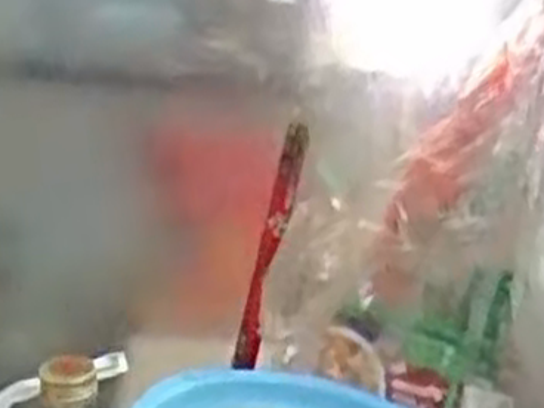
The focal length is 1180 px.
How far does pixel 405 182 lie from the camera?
0.962 meters

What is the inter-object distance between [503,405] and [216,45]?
6.800 feet

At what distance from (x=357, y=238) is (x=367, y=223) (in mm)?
15

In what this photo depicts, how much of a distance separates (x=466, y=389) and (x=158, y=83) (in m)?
1.748

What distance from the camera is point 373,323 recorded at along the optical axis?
969 mm

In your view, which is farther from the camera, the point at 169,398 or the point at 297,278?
the point at 297,278

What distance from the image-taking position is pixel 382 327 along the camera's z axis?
0.969 meters

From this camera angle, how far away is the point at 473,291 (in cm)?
96.1

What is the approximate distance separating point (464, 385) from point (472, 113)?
0.717 ft

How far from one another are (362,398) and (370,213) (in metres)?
0.156

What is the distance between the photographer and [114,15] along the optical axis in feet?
9.326

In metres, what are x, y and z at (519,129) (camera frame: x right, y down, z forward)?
(0.198, -0.060, 0.946)

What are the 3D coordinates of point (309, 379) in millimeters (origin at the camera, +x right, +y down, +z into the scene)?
(30, 141, 953)

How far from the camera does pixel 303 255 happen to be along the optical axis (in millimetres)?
996

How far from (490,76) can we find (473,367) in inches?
9.33

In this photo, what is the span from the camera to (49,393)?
1.917 ft

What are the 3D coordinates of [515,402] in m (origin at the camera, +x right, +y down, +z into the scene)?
(0.188, 0.154, 0.919)

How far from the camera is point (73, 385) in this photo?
1.909 ft

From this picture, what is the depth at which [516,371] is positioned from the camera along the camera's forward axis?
0.940m

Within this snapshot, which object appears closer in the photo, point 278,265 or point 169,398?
point 169,398
